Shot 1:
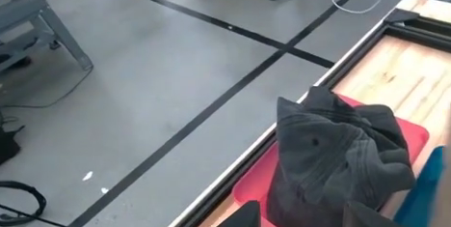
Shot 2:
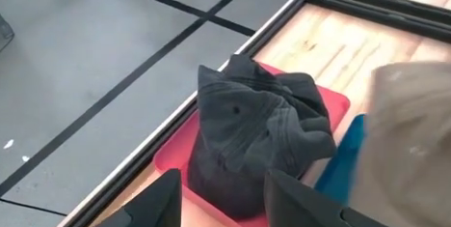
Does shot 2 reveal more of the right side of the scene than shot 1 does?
yes
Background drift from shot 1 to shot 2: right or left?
left
